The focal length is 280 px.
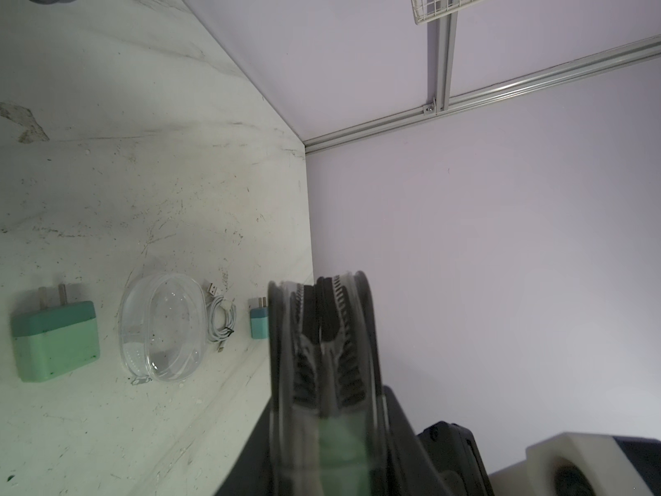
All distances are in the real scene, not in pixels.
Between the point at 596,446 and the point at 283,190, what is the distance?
0.611m

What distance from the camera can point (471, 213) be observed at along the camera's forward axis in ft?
2.292

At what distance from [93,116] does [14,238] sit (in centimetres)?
13.0

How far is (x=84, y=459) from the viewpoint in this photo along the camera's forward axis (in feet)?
0.766

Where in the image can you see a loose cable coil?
[220, 319]

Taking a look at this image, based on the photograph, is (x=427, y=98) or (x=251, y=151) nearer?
(x=251, y=151)

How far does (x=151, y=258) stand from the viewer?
314 millimetres

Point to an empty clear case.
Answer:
[165, 325]

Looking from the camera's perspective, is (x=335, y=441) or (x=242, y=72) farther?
(x=242, y=72)

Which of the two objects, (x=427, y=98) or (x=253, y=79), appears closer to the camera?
(x=253, y=79)

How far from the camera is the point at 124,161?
0.298m

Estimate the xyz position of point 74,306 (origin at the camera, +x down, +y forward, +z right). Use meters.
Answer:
(0.042, 0.220, -0.198)

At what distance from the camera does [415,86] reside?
2.217ft

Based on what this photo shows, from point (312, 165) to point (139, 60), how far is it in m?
0.563

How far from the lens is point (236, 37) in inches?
19.94

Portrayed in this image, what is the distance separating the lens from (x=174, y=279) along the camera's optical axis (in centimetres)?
32.9

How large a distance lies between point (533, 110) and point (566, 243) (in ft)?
1.024

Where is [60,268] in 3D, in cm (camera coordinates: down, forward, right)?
(1.6, 23.5, -22.4)

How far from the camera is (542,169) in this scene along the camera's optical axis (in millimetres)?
655

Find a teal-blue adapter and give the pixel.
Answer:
(260, 319)
